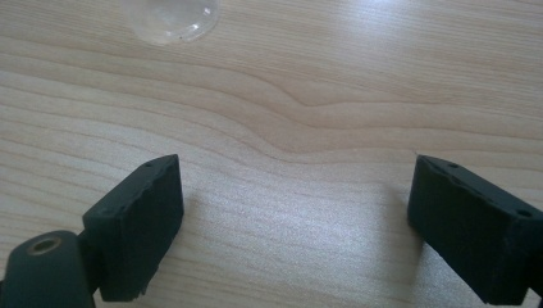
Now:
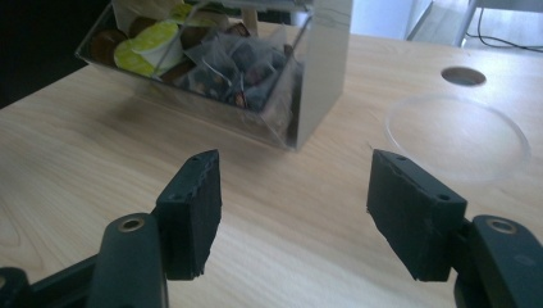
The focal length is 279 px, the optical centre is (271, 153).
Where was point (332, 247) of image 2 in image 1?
[59, 62]
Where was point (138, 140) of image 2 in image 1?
out of view
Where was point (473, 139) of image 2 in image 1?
out of view
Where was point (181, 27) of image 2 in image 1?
out of view
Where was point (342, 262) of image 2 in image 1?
[70, 77]
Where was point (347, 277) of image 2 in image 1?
[72, 93]
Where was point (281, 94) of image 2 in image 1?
out of view
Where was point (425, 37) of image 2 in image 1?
out of view
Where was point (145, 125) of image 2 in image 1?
out of view
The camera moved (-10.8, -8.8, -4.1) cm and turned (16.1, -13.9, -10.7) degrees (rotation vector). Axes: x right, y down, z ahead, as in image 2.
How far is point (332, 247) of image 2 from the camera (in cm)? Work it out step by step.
Match in image 1: (59, 62)
Lens distortion: small
With the camera's turn undone = (59, 62) rotated by (-16.1, 13.9, 10.7) degrees = (169, 124)
Shift in x = 169 − 332 = -163 px
Pixels from centre = 169 − 271 = -102 px
Depth = (focal length × move right − pixels from centre × move ahead) ÷ shift = (279 × (-10.8) − (-102) × (-4.1)) ÷ (-163) = (-3013.2 − 418.2) ÷ (-163) = -3431.4 ÷ (-163) = 21.1 cm
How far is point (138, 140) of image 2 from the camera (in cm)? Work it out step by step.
Match in image 1: out of view, so can't triangulate
Depth by eye ≈ 31.8 cm
